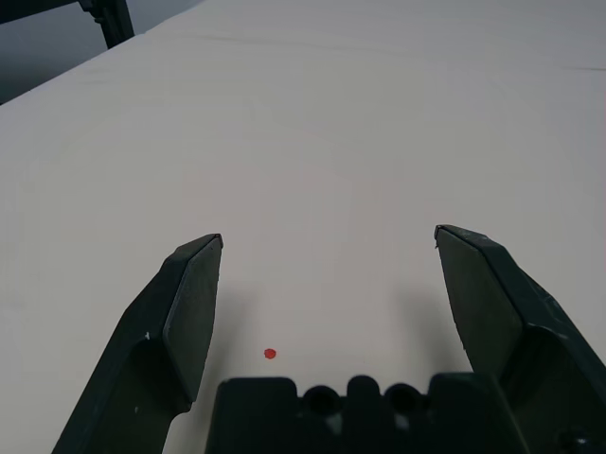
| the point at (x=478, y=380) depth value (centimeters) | 6.5 |
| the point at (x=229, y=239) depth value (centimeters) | 17.8 |
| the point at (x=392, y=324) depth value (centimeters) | 14.7 |
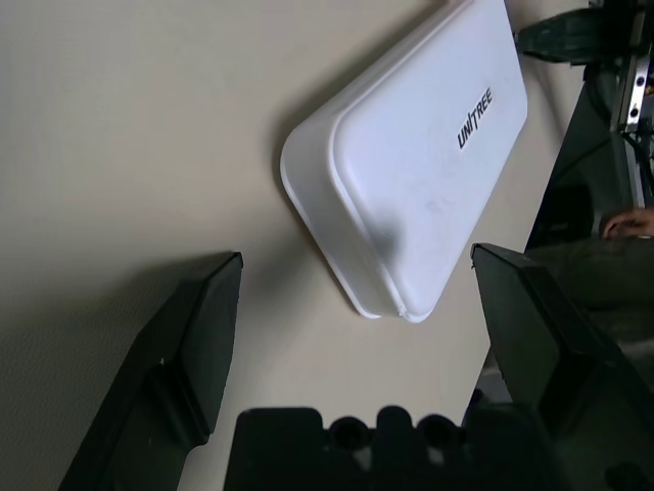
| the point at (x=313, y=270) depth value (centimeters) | 14.6 |
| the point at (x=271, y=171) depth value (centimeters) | 13.1 |
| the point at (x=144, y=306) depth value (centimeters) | 10.4 |
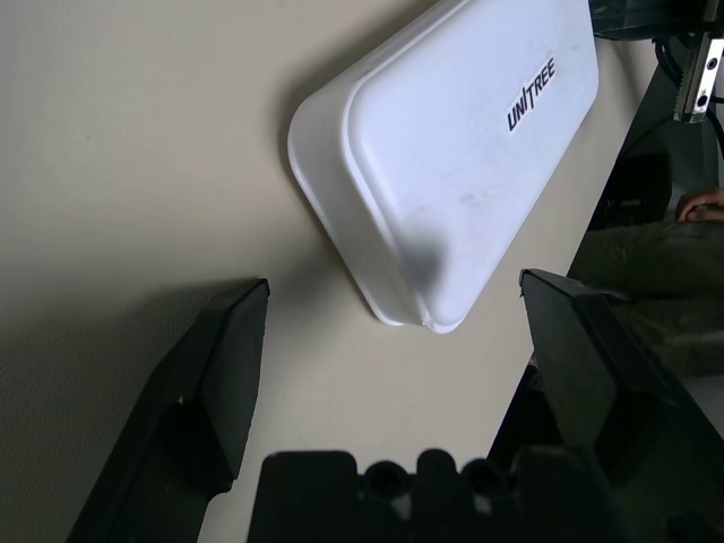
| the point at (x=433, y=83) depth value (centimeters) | 13.5 |
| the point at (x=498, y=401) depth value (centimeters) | 23.5 |
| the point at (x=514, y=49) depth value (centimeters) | 17.0 |
